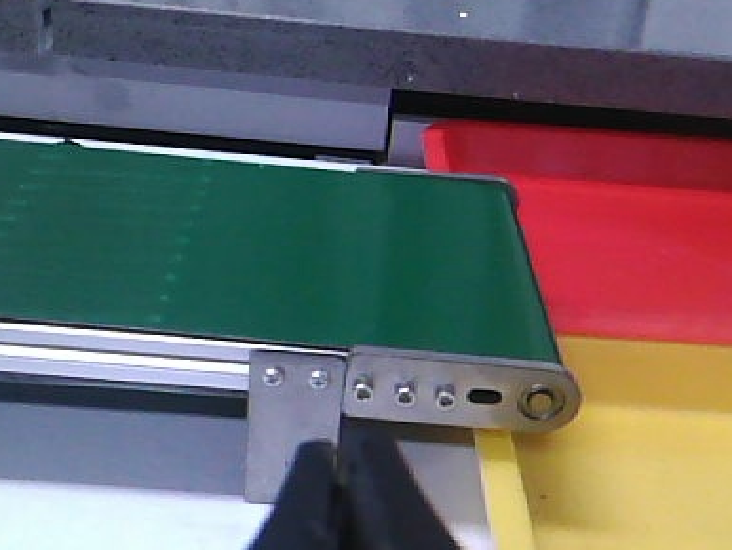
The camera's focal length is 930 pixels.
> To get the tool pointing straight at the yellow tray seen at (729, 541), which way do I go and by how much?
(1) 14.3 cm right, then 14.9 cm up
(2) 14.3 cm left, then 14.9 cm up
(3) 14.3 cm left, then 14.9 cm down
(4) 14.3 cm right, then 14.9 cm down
4
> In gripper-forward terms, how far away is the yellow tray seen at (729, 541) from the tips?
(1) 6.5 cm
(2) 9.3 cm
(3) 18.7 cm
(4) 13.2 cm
3
